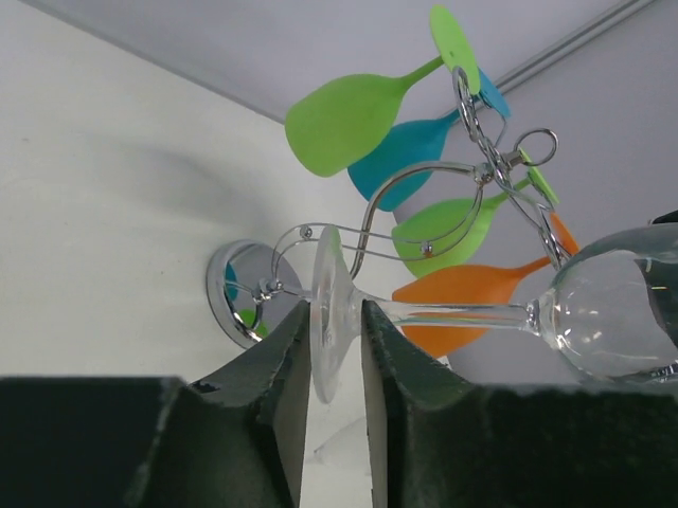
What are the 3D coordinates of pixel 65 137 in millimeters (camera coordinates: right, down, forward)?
(-271, -120, 406)

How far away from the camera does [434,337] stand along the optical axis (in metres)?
0.379

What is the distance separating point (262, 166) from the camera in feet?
2.128

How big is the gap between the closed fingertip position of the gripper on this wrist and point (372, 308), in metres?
0.021

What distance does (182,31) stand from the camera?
55.8 centimetres

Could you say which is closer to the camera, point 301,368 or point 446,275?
point 301,368

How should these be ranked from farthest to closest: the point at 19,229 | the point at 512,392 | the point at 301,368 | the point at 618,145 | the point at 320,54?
the point at 618,145 → the point at 320,54 → the point at 19,229 → the point at 301,368 → the point at 512,392

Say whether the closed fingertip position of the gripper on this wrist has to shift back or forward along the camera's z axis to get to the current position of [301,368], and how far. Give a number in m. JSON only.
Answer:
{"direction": "back", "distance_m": 0.047}

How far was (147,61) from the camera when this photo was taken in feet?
1.784

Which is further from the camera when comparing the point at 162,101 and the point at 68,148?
the point at 162,101

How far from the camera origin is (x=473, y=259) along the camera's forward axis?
92.3cm

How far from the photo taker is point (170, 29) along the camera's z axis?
21.63 inches

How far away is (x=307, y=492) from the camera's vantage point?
1.501ft

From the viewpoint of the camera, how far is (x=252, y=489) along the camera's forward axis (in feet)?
0.201

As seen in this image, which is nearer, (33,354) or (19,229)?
(33,354)

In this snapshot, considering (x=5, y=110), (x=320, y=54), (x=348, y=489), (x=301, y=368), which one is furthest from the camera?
(x=320, y=54)

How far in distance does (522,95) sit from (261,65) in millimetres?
569

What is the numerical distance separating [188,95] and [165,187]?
7.04 inches

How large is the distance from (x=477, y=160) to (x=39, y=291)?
2.788ft

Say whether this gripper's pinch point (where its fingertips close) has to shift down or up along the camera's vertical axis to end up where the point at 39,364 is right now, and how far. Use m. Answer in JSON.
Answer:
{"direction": "down", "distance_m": 0.063}

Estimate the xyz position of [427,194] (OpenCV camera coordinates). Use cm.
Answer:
(21.0, -15.3, 99.4)

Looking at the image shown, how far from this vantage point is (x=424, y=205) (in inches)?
39.13

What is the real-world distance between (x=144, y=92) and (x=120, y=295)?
0.280m

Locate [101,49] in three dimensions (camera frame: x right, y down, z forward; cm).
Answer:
(-28.3, -24.9, 48.8)

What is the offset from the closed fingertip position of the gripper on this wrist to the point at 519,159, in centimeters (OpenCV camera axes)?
(15.3, -10.2, 20.1)

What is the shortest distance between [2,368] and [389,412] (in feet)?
1.124

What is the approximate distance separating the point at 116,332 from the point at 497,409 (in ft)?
1.303
